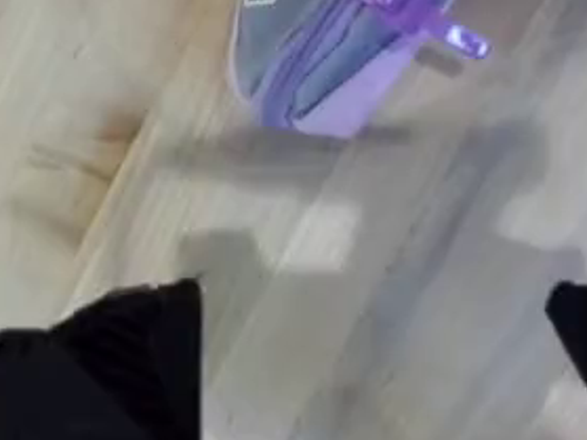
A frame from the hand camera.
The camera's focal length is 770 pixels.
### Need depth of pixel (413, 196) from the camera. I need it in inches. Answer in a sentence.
Pixel (413, 196) sits 14.6 inches from the camera.

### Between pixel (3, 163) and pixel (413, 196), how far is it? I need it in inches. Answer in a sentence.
The distance of pixel (413, 196) from pixel (3, 163) is about 8.0 inches.

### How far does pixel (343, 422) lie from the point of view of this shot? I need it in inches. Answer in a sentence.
In camera coordinates, pixel (343, 422) has a depth of 14.7 inches.

